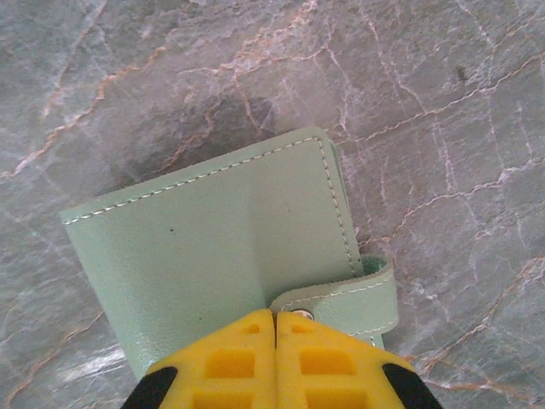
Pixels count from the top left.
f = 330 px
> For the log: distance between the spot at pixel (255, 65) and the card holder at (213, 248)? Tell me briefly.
2.2 inches or so.
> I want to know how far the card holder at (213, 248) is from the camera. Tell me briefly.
The camera is 3.7 inches from the card holder at (213, 248).
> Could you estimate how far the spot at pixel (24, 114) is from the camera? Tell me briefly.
Its depth is about 3.6 inches.
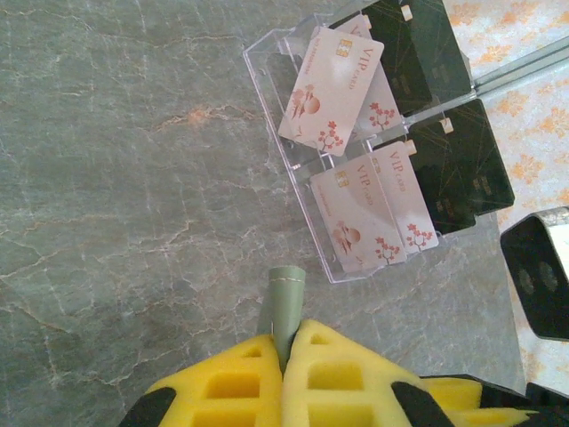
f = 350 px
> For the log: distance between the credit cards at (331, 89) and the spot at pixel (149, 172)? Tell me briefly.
5.7 inches or so.
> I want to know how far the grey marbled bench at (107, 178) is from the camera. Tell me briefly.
The camera is 7.3 inches from the grey marbled bench at (107, 178).
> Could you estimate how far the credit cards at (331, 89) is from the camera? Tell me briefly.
Its depth is about 10.3 inches.
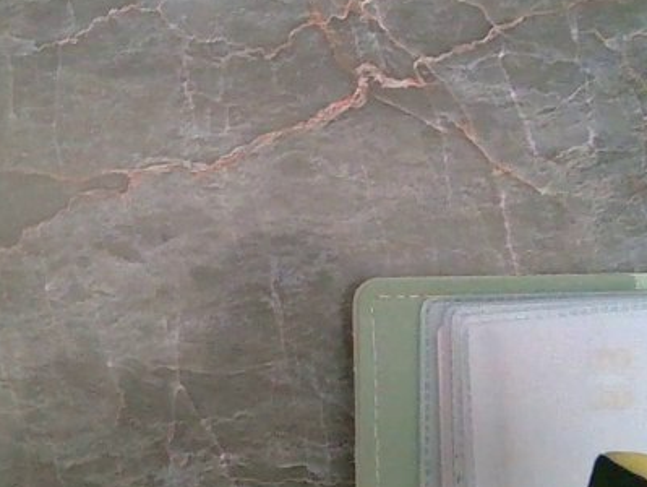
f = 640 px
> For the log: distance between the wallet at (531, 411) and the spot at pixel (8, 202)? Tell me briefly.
4.5 inches or so.
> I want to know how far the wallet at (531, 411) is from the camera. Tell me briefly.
The camera is 5.0 inches from the wallet at (531, 411).
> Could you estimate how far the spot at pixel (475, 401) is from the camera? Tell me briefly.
Its depth is about 5.0 inches.
